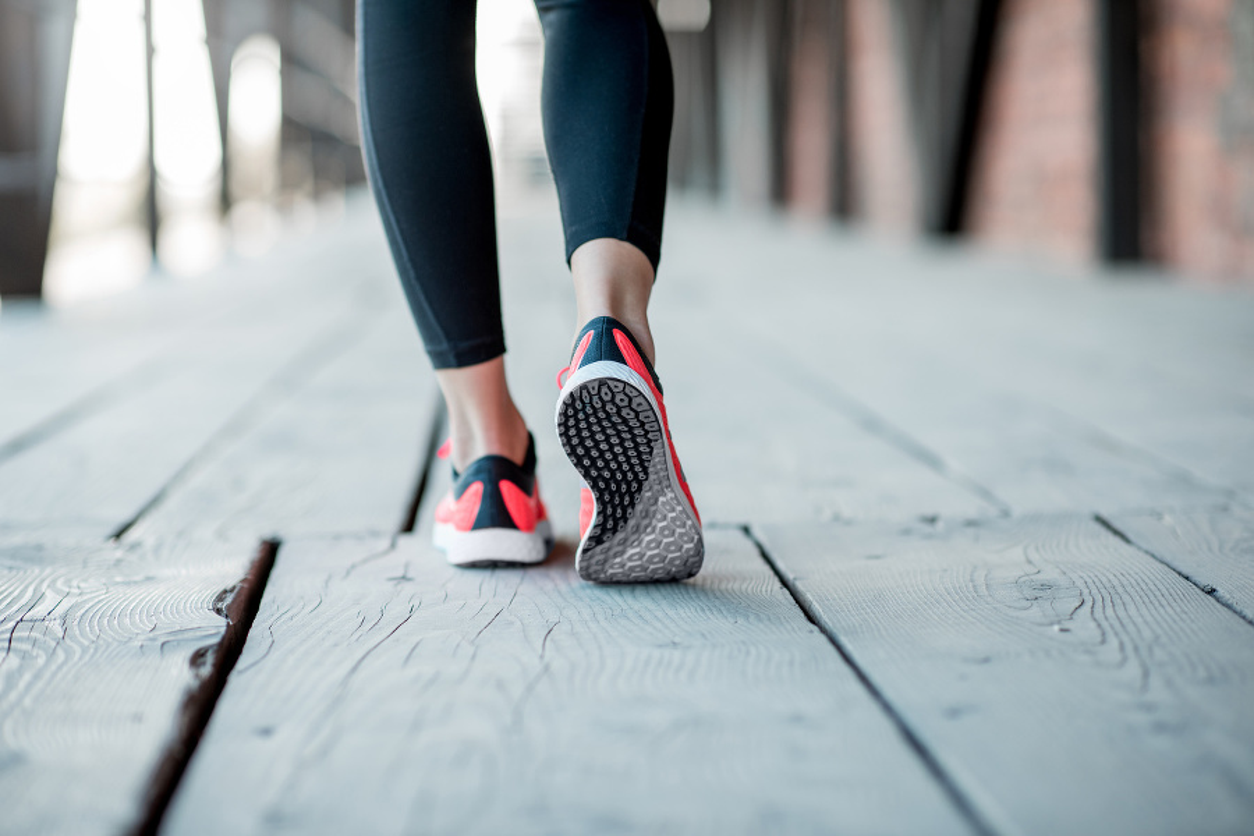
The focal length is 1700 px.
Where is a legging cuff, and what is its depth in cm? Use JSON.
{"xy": [616, 234], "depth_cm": 145.6}
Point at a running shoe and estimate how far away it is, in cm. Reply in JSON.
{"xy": [626, 464], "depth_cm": 138.7}
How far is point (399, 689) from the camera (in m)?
1.276
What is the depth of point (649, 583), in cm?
146.7
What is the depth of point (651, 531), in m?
1.419
